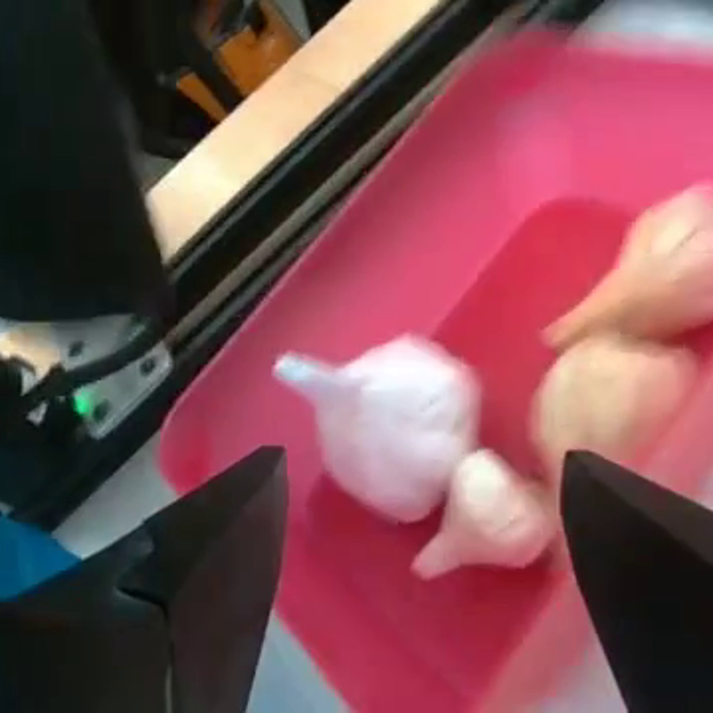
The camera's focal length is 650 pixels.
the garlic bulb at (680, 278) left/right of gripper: right
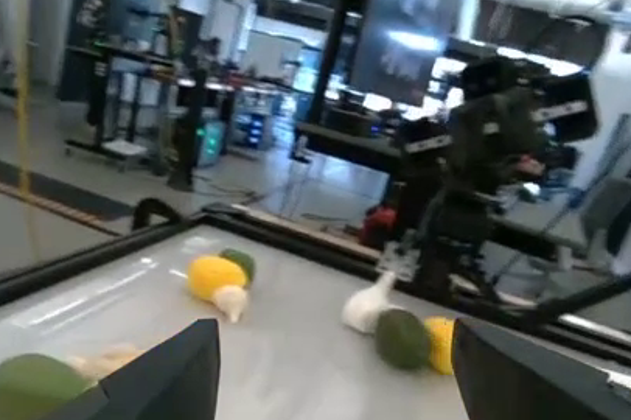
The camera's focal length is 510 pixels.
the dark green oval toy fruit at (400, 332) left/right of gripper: right
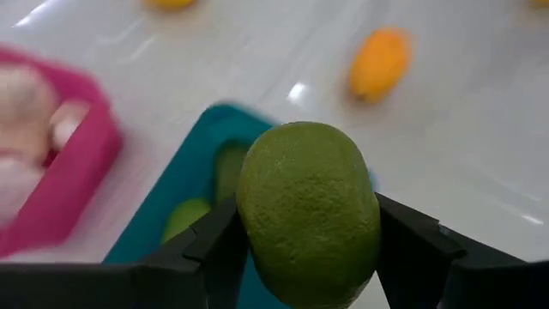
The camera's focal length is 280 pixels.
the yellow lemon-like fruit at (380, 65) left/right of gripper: right
